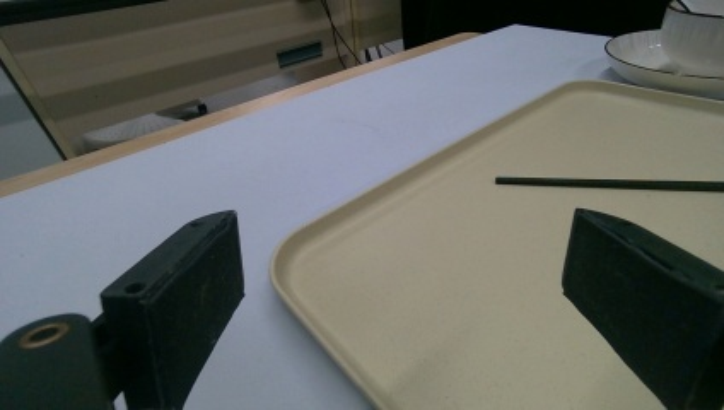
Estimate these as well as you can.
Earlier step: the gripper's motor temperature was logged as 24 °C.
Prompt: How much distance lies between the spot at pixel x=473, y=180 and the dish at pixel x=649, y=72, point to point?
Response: roughly 21.9 centimeters

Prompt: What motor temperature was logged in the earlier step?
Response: 24 °C

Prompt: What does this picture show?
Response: A robot gripper's two dark jaws are held over a white table with a beige tray, a thin dark stick lying on the tray, and white dishes with dark rims in the far corner.

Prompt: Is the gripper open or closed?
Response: The gripper is open.

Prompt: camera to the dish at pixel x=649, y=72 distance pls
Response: roughly 33.5 centimeters

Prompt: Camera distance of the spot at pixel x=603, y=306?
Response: roughly 8.4 centimeters

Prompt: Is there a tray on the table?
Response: Yes, there is.

